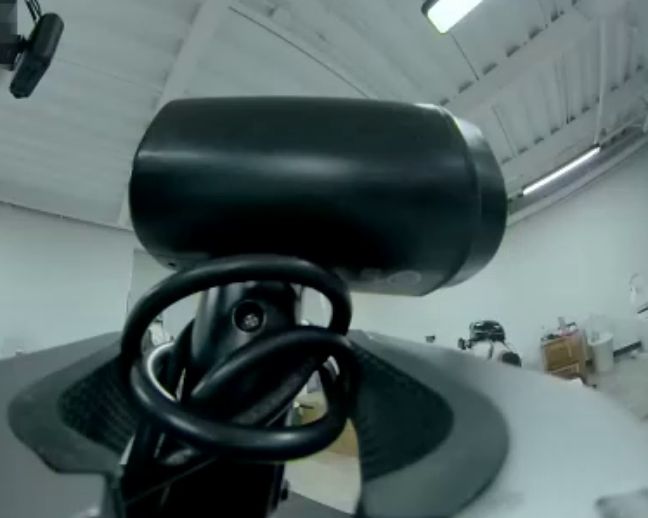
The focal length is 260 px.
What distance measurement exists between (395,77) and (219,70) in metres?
1.24

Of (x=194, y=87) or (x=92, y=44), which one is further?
(x=194, y=87)

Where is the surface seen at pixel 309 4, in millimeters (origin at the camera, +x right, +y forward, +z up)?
(17, 999, 1324)

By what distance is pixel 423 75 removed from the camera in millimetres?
1656

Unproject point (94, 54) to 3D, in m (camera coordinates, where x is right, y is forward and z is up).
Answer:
(-1.270, 0.811, 1.162)

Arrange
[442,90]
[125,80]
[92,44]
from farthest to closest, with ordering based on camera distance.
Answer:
1. [442,90]
2. [125,80]
3. [92,44]

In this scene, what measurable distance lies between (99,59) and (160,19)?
49.1 cm

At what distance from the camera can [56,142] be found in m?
1.26

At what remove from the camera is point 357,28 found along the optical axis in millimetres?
1209

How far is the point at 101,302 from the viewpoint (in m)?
2.28

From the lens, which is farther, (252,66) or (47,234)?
(47,234)

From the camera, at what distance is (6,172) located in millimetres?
1270

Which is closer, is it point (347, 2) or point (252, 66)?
point (347, 2)

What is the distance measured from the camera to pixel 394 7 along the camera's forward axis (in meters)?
1.12

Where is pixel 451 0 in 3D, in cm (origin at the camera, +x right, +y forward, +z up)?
(71.0, 87.6, 113.9)

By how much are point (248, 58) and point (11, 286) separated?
10.473 feet

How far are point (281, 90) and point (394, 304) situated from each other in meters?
4.87

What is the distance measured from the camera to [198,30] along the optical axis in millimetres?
838

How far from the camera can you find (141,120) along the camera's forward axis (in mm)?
1397

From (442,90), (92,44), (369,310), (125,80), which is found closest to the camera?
(92,44)

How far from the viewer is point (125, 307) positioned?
2.50 m

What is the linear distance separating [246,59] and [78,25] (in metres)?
1.03

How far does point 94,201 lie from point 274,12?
2.77 m
